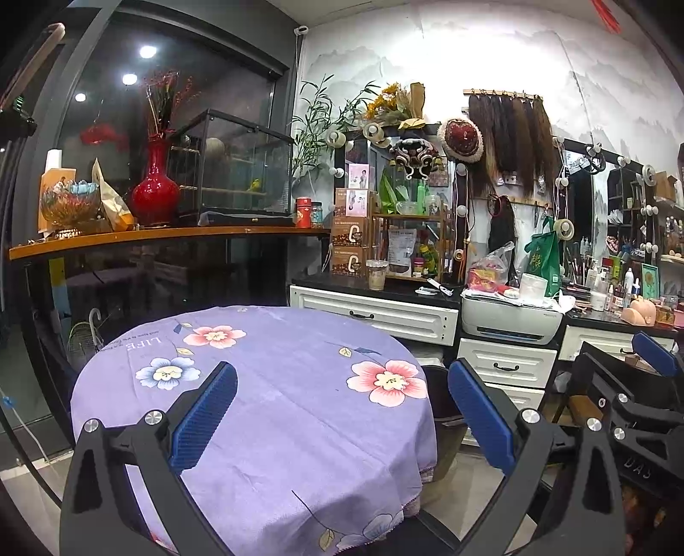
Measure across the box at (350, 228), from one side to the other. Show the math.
Real size ≈ 15.6 cm
Opposite edges: (350, 246), (351, 217)
Size in pixels = √((351 - 350)² + (246 - 217)²) = 29 px
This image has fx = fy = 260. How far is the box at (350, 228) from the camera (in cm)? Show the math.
Distance from the camera = focal length × real size / size in pixels = 260 × 15.6 / 29 = 139.9 cm
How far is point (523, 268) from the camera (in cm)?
109.5
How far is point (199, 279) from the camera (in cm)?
162.1
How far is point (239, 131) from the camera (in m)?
1.046
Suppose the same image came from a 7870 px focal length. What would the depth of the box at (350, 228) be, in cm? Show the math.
Distance from the camera = focal length × real size / size in pixels = 7870 × 15.6 / 29 = 4233.5 cm
